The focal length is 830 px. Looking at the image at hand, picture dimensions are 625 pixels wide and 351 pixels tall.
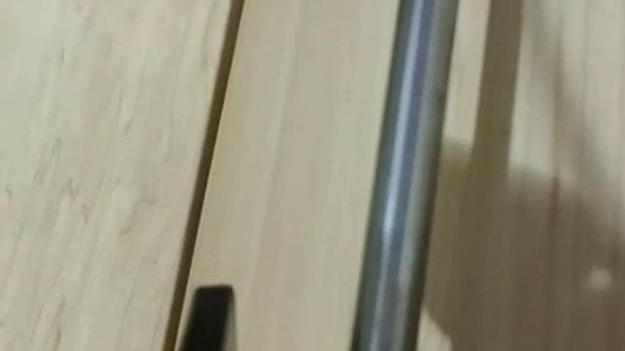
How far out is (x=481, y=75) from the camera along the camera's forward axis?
0.187 meters

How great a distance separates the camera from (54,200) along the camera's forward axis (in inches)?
15.17

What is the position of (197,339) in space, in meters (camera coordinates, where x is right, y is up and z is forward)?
(-0.018, -0.026, 0.130)

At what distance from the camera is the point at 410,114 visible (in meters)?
0.148

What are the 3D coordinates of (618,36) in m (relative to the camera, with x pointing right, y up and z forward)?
(0.057, 0.026, 0.157)

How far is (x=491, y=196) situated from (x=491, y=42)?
38mm

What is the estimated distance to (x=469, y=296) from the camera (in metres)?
0.168

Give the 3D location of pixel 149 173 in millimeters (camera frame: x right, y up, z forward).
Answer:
(-73, 0, 372)

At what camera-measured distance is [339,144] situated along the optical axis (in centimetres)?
25.2

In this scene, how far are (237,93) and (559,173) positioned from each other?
22.1 centimetres

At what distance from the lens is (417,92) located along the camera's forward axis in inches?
5.86

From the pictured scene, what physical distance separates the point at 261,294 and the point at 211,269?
57 millimetres

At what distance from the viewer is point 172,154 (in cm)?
37.1

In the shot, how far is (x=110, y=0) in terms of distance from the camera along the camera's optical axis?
418 millimetres

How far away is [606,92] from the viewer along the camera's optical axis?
0.155 meters

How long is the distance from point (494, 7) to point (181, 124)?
0.211 m
